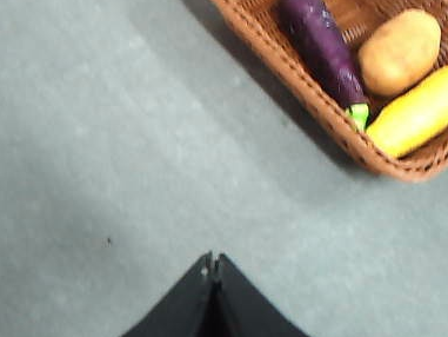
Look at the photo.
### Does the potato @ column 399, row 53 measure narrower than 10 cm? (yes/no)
Yes

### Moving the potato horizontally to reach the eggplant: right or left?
Left

